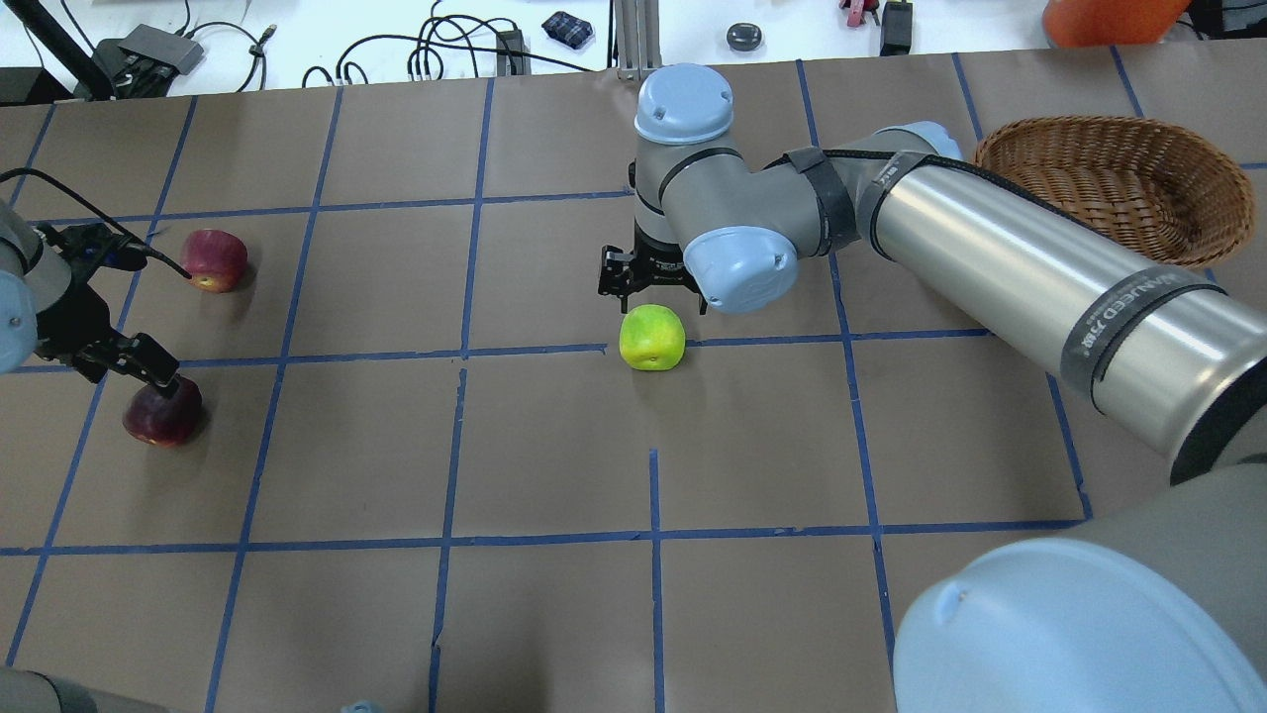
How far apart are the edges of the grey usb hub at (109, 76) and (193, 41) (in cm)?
15.1
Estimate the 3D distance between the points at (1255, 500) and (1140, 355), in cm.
11.7
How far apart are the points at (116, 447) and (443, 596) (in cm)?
47.5
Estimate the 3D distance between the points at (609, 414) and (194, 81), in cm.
101.4
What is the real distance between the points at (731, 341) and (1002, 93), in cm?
57.7
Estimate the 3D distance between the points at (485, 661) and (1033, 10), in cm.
132.7
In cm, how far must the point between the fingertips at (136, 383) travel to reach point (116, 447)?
14.5
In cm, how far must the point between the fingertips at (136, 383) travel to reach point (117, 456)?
14.8
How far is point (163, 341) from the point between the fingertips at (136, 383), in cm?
16.6
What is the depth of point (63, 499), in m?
0.840
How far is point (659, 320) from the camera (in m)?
0.812
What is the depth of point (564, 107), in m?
1.055
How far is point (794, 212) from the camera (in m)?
0.508
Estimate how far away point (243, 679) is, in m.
0.745
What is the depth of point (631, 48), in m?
1.014
